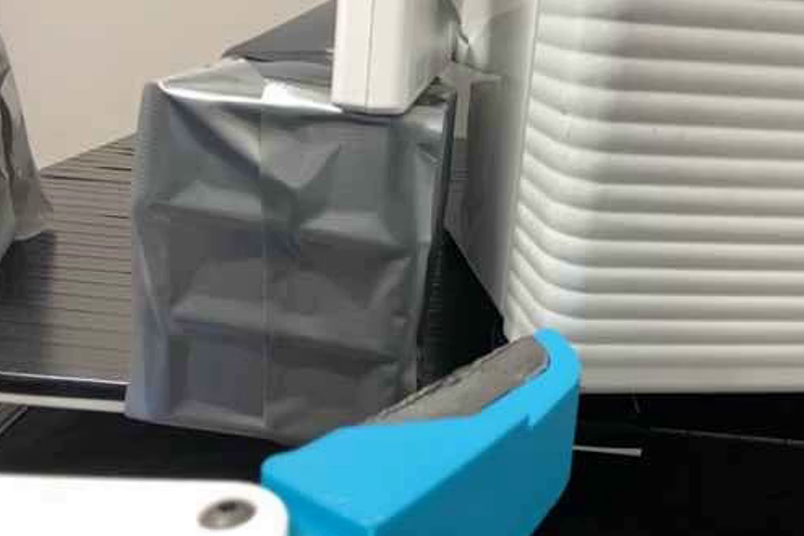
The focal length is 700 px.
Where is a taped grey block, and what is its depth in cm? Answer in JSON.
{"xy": [286, 276], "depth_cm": 21.0}
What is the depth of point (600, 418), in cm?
26.0
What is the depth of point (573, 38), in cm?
17.2
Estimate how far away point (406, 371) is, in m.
0.220
